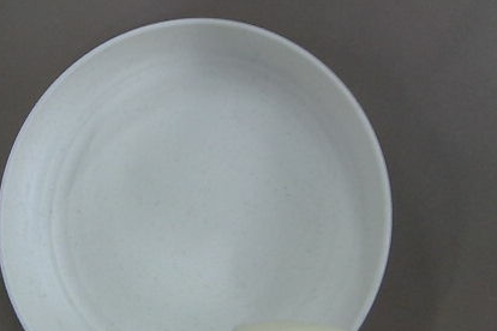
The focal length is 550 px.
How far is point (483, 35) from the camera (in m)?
0.286
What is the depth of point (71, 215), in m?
0.302
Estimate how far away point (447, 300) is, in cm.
26.9
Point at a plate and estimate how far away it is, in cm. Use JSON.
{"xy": [195, 185], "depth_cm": 29.6}
